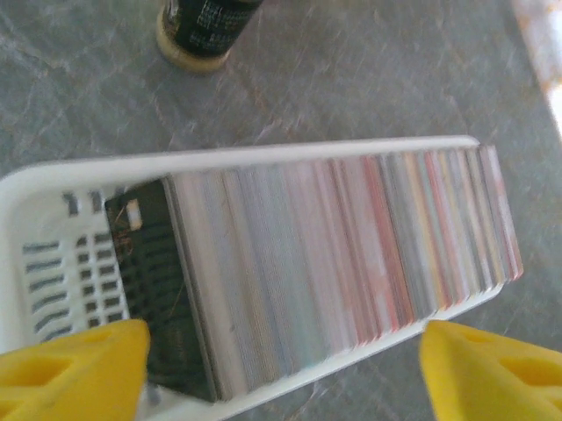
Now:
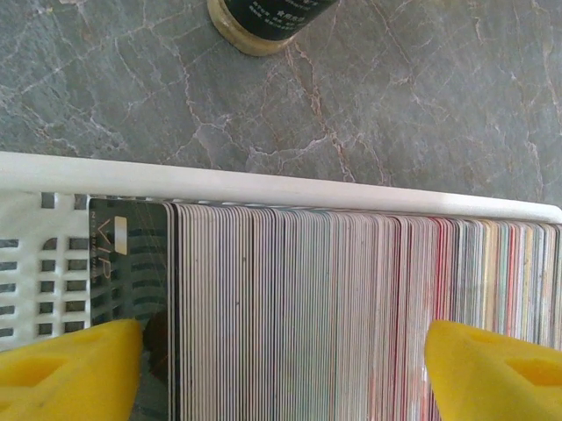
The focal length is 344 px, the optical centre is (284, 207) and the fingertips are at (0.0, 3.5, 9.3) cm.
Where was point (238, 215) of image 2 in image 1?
[212, 174]
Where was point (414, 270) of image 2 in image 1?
[352, 194]
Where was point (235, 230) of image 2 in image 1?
[212, 184]
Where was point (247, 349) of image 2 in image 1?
[242, 266]
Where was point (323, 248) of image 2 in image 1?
[279, 187]
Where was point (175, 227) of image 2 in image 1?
[171, 192]
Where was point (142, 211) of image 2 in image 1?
[146, 190]
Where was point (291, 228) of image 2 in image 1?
[251, 177]
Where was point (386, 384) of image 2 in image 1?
[353, 281]
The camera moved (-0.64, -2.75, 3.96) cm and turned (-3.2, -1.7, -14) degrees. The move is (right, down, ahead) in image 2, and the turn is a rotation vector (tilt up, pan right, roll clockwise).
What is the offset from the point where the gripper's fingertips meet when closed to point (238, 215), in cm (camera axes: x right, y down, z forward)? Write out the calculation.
In image 1: (212, 174)
Lens distortion: small
Corrected for the turn = (212, 174) rotated by (3.2, 1.7, 14) degrees = (234, 140)
Shift in y = 140 - 215 = -75 px
Pixels from centre = 140 - 207 = -67 px
Depth = (focal length * move down - pixels from centre * move ahead) / shift = (344 * (-2.75) - (-67) * 3.96) / (-75) = (-946 - (-265.32)) / (-75) = -680.68 / (-75) = 9.1 cm
Right of the camera = (x - centre x) * depth / focal length = (238 - 284) * 9.1 / 344 = -1.2 cm
Down from the camera = (y - centre y) * depth / focal length = (215 - 207) * 9.1 / 344 = 0.2 cm
From the fingertips = (right, down, depth) - fingertips = (-1.2, 0.2, 9.1) - (0.0, 3.5, 9.3) = (-1.2, -3.3, -0.2) cm
Between the fingers? no
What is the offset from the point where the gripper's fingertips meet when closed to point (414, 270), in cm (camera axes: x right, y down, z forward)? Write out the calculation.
In image 1: (352, 194)
Lens distortion: small
Corrected for the turn = (352, 194) rotated by (3.2, 1.7, 14) degrees = (366, 193)
Shift in y = 193 - 270 = -77 px
Pixels from centre = 193 - 207 = -14 px
Depth = (focal length * move down - pixels from centre * move ahead) / shift = (344 * (-2.75) - (-14) * 3.96) / (-77) = (-946 - (-55.44)) / (-77) = -890.56 / (-77) = 11.6 cm
Right of the camera = (x - centre x) * depth / focal length = (414 - 284) * 11.6 / 344 = 4.4 cm
Down from the camera = (y - centre y) * depth / focal length = (270 - 207) * 11.6 / 344 = 2.1 cm
From the fingertips = (right, down, depth) - fingertips = (4.4, 2.1, 11.6) - (0.0, 3.5, 9.3) = (4.4, -1.4, 2.3) cm
Between the fingers? no
